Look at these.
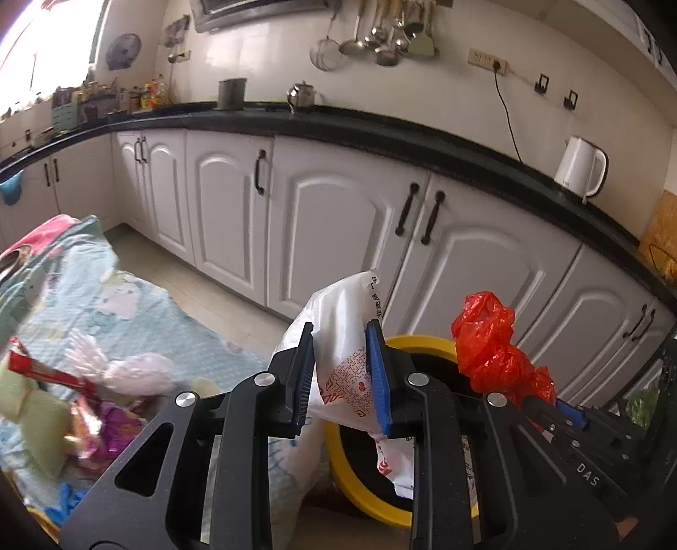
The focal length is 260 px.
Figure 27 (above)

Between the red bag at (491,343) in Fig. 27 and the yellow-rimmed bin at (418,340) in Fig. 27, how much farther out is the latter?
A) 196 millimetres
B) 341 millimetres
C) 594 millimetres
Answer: A) 196 millimetres
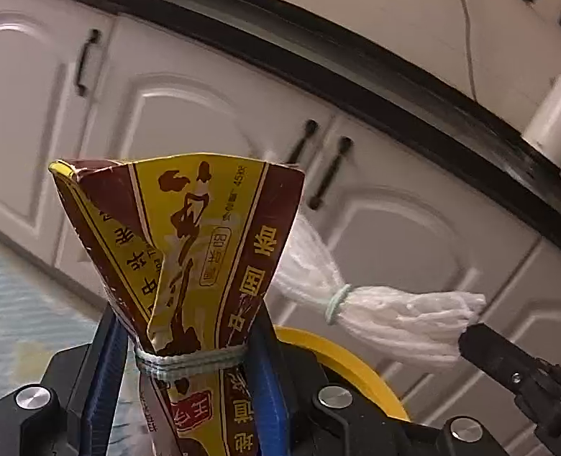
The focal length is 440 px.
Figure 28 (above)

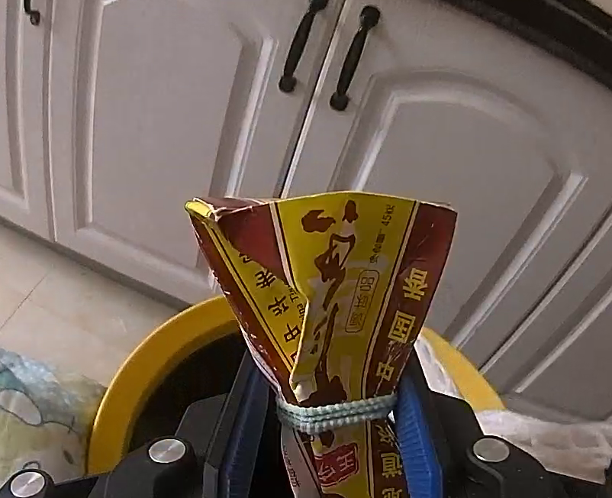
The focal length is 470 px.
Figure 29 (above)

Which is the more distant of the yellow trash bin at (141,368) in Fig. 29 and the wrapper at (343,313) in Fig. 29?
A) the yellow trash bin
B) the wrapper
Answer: A) the yellow trash bin
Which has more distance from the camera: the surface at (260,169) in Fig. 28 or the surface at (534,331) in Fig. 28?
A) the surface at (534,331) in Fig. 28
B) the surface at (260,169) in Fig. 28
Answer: A) the surface at (534,331) in Fig. 28
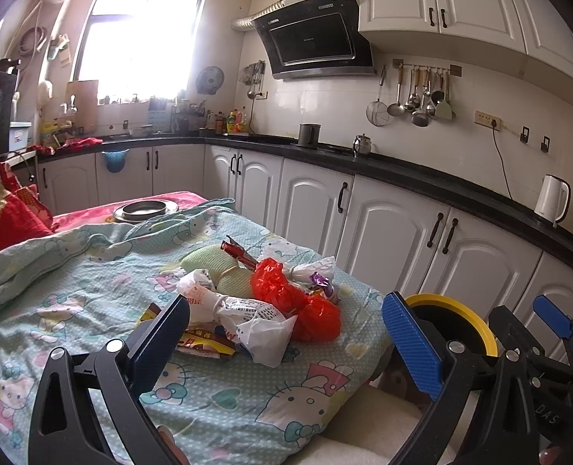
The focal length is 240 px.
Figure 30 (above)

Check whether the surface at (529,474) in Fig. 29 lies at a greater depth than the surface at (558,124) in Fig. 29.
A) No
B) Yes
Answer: A) No
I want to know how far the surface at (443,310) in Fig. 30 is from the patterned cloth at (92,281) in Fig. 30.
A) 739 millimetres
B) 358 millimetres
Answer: A) 739 millimetres
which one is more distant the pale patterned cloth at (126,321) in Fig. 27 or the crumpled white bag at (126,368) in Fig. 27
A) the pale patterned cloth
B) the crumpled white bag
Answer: A) the pale patterned cloth
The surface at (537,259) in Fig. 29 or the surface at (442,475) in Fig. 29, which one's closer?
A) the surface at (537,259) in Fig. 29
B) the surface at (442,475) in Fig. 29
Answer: B) the surface at (442,475) in Fig. 29
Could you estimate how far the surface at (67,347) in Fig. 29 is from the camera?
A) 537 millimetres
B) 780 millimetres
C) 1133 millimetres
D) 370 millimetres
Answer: B) 780 millimetres
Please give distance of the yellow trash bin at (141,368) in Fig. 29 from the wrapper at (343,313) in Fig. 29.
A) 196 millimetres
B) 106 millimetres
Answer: A) 196 millimetres
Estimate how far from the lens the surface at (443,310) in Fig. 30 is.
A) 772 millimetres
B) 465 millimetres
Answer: B) 465 millimetres
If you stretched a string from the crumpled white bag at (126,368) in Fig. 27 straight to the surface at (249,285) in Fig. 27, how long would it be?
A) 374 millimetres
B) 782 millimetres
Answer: B) 782 millimetres
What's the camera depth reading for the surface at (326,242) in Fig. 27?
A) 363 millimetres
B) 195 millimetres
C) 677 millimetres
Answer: C) 677 millimetres
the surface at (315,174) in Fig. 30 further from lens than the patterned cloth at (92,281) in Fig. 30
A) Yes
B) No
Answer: A) Yes
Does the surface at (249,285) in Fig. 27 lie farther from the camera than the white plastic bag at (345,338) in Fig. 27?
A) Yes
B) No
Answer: A) Yes
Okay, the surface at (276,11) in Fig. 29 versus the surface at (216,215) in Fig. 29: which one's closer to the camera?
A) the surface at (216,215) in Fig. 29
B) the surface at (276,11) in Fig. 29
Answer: A) the surface at (216,215) in Fig. 29
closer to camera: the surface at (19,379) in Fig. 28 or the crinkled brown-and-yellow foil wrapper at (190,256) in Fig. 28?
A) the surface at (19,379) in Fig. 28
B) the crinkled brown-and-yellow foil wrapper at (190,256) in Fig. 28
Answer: B) the crinkled brown-and-yellow foil wrapper at (190,256) in Fig. 28
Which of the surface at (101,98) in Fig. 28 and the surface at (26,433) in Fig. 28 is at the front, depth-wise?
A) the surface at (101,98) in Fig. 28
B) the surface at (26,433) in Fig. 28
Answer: B) the surface at (26,433) in Fig. 28
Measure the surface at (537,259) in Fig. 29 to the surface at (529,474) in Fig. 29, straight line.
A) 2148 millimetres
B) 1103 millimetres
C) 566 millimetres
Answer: C) 566 millimetres
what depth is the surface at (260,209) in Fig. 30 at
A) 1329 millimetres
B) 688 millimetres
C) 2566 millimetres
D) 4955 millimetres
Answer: A) 1329 millimetres
